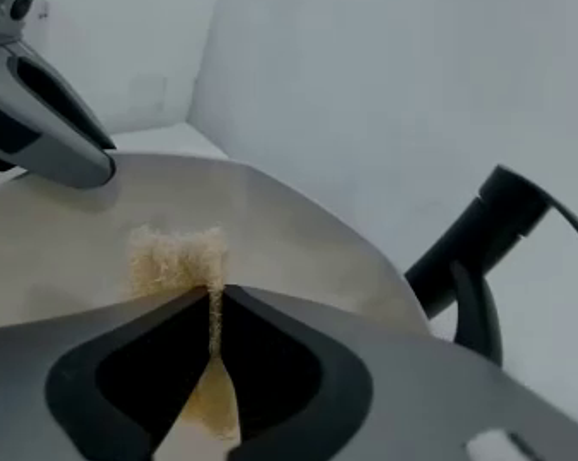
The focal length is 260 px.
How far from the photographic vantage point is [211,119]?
35.0 cm

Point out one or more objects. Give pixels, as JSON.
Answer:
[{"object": "faucet", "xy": [506, 233]}]

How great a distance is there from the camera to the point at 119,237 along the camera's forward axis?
0.523 ft

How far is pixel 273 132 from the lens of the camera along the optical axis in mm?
314

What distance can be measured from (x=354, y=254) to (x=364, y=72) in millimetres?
182

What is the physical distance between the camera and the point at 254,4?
0.25 metres

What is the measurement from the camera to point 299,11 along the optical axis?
0.23 meters

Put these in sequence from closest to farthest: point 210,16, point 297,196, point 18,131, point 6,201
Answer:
point 18,131 → point 6,201 → point 297,196 → point 210,16

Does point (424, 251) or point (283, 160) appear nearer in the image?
point (424, 251)

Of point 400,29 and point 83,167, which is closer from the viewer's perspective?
point 83,167

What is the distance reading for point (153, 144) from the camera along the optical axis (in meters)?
0.28

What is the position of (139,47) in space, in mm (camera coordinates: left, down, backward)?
(181, -227, -233)

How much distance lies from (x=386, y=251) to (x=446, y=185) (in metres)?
0.09

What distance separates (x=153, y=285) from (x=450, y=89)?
280 millimetres

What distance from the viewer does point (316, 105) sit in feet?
0.90

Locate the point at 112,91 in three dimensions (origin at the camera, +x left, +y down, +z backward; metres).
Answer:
(0.224, -0.173, -0.247)

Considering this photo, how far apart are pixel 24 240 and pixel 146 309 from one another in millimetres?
114

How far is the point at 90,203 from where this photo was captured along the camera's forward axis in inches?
5.41
